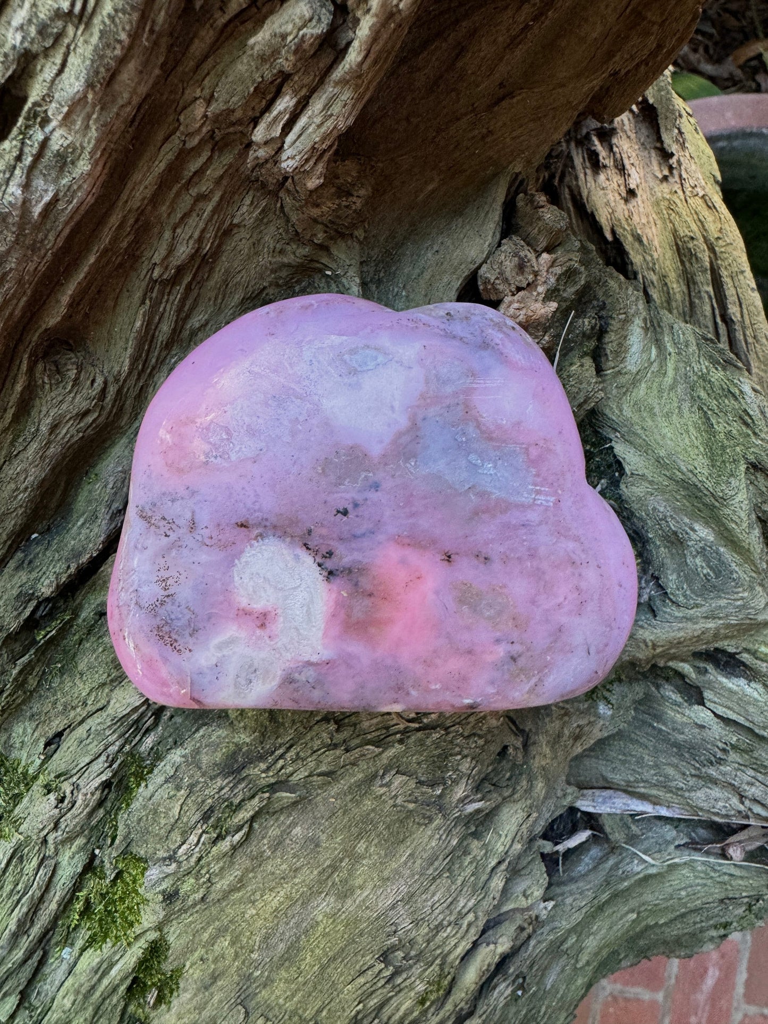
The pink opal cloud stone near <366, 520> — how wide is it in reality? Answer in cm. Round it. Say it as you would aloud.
Twelve centimetres

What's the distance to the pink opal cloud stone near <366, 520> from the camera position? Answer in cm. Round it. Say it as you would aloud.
Twenty-three centimetres

